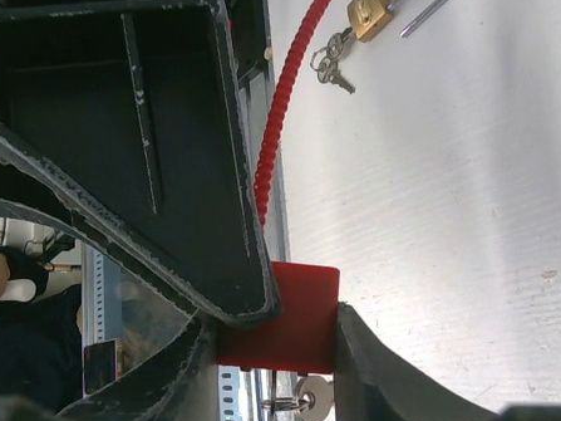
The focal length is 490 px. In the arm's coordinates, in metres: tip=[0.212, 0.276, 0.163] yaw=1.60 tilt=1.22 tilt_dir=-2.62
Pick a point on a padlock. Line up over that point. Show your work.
Padlock: at (370, 10)
Going straight down, the gripper lands at: (516, 312)
Error right in the image ≈ -0.079 m
Error up in the image ≈ 0.190 m
Image right, in the arm's axes = (cos(yaw), sin(yaw)) = (cos(1.60), sin(1.60)) = (-0.029, 1.000)
Image up, in the arm's axes = (-sin(yaw), cos(yaw)) = (-1.000, -0.029)
Move = error right × image right + error up × image up = -0.079 × (-0.029, 1.000) + 0.190 × (-1.000, -0.029) = (-0.188, -0.085) m
New position = tip + move = (0.212, 0.276) + (-0.188, -0.085) = (0.024, 0.191) m
Length of the move = √((-0.188)² + (-0.085)²) = 0.206 m
Lined up to begin with (within 0.02 m)? 0.206 ≥ 0.02, so no
